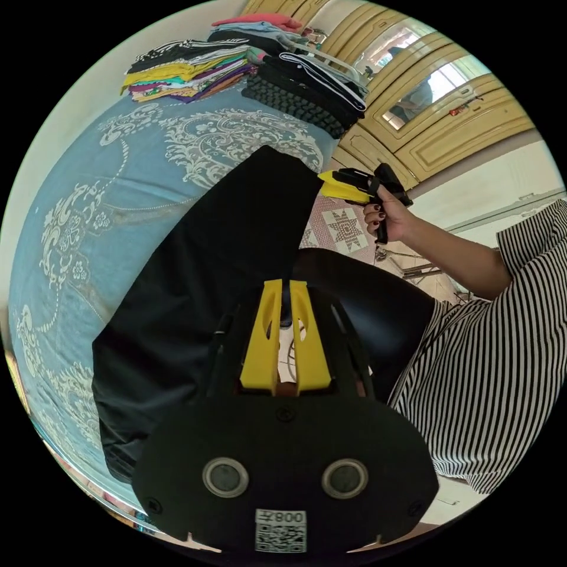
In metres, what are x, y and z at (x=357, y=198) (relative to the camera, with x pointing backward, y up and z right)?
(-0.334, 0.211, 0.171)

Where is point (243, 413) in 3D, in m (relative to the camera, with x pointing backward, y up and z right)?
(-0.047, -0.043, -0.014)

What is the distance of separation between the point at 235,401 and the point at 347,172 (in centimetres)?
42.9

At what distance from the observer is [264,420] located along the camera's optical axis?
4.5 cm

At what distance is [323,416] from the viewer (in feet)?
0.149

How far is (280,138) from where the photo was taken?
0.340 metres

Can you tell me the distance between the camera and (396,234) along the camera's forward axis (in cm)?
31.5

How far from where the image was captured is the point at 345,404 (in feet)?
0.158

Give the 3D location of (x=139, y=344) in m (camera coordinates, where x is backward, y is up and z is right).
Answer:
(-0.199, -0.091, -0.237)

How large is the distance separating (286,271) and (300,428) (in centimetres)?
27.2

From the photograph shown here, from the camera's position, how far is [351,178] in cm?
31.0

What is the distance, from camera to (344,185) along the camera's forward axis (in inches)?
12.58

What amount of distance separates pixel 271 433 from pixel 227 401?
0.020 metres

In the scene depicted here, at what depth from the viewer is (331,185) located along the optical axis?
0.332m

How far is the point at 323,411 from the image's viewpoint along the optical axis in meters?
0.047
